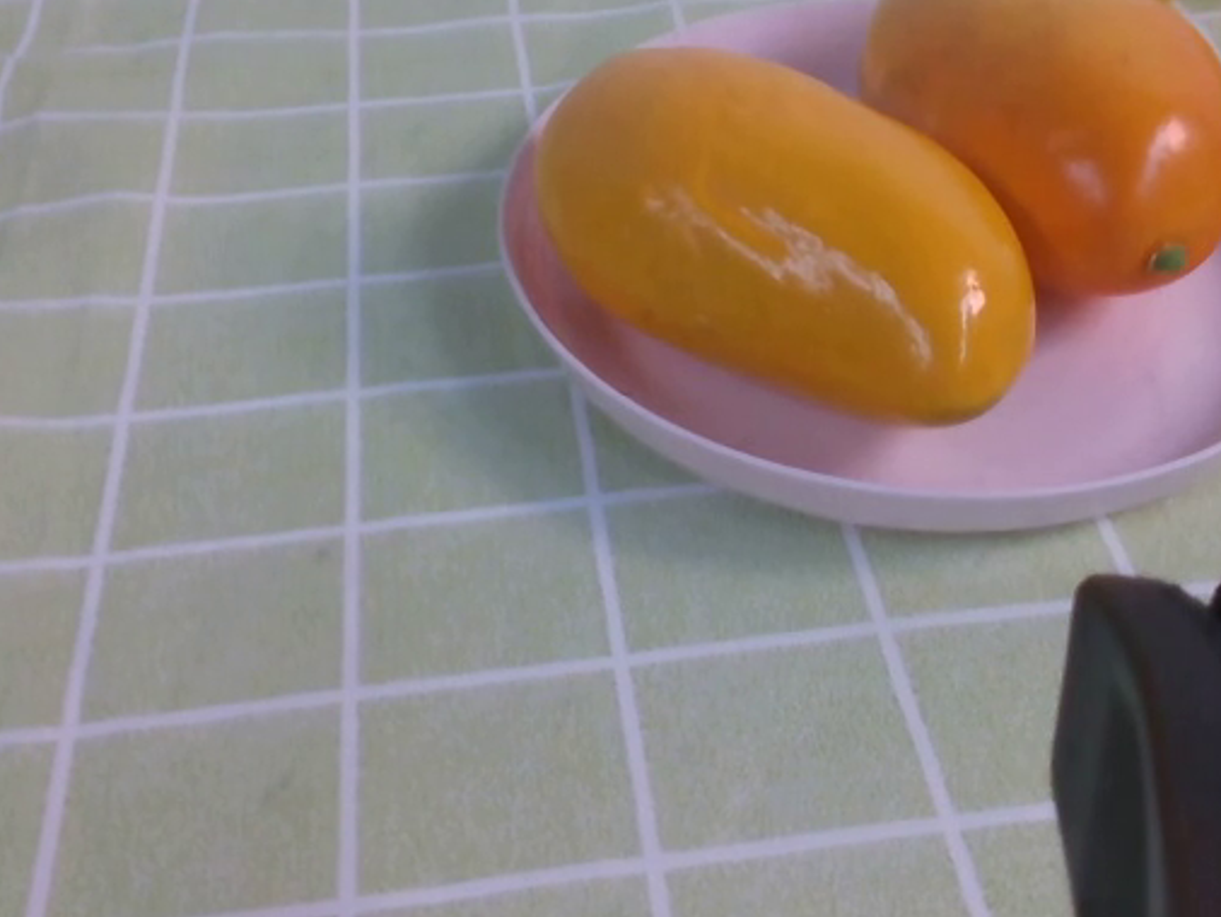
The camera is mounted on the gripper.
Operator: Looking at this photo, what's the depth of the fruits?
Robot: about 267 millimeters
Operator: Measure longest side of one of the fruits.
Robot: about 107 millimeters
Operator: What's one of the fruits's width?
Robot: about 60 millimeters
